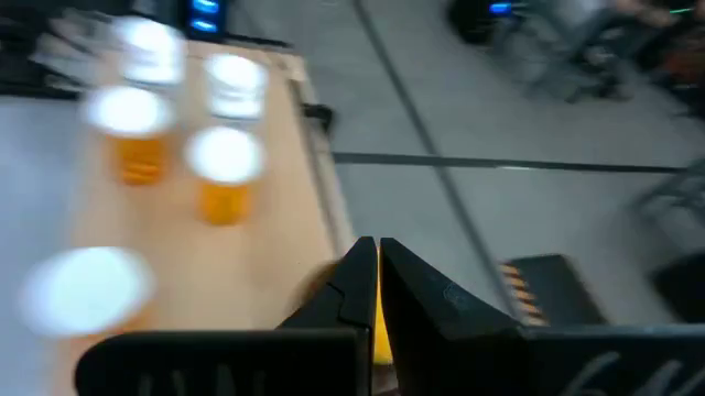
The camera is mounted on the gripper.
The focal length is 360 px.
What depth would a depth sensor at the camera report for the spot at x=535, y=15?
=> 313 cm
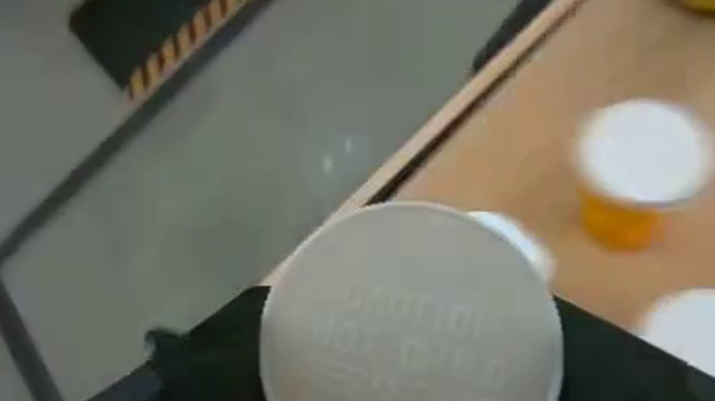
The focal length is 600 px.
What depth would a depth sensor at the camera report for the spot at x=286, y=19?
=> 174 cm
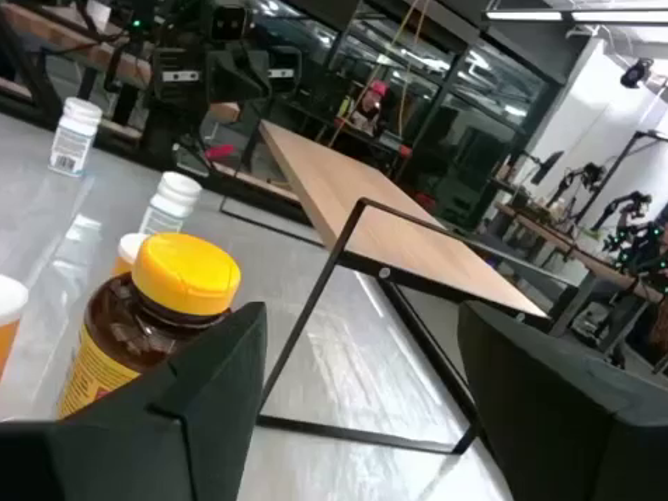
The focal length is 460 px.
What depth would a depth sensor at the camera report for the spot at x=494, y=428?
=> 9 cm
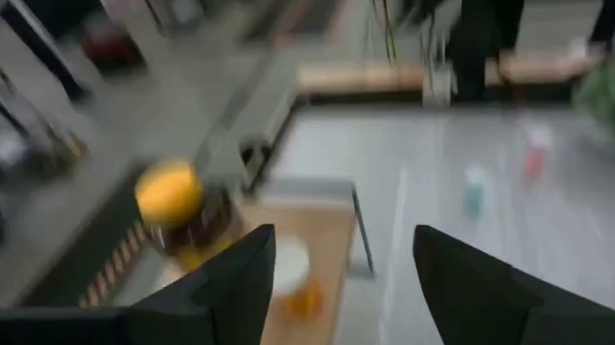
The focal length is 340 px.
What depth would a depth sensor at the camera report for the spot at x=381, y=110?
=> 69 cm
